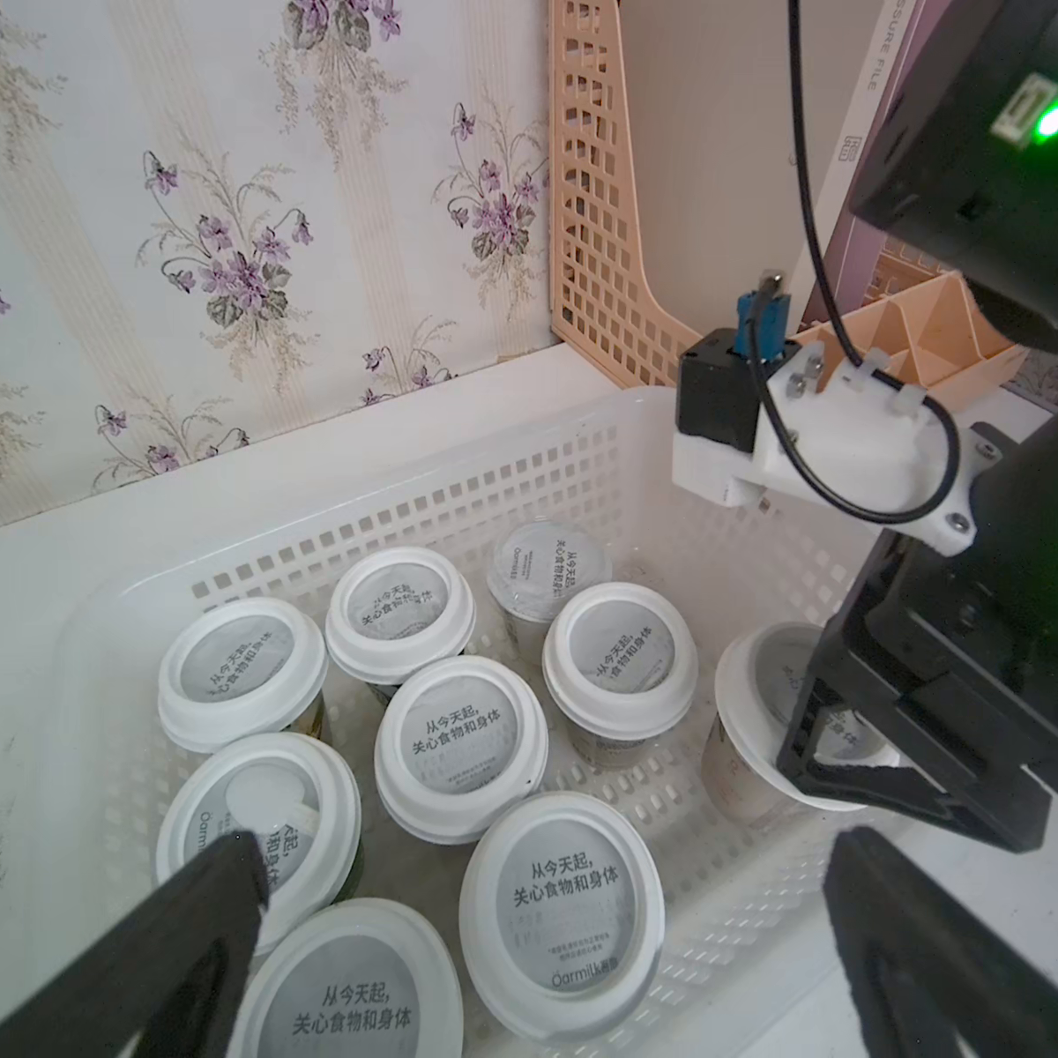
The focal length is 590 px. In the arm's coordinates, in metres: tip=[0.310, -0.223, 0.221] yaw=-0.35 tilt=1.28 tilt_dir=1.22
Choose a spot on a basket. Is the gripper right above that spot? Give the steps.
Basket: pixel (410, 514)
Going straight down, the gripper lands at: (550, 1013)
Error right in the image ≈ -0.077 m
Error up in the image ≈ 0.206 m
Image right, in the arm's axes = (cos(yaw), sin(yaw)) = (cos(-0.35), sin(-0.35)) = (0.939, -0.343)
Image up, in the arm's axes = (-sin(yaw), cos(yaw)) = (0.343, 0.939)
Move = error right × image right + error up × image up = -0.077 × (0.939, -0.343) + 0.206 × (0.343, 0.939) = (-0.002, 0.220) m
Target = tip + move = (0.310, -0.223) + (-0.002, 0.220) = (0.308, -0.003) m
Length of the move = √((-0.002)² + 0.220²) = 0.220 m
Lined up (within 0.02 m)? 0.220 ≥ 0.02, so no
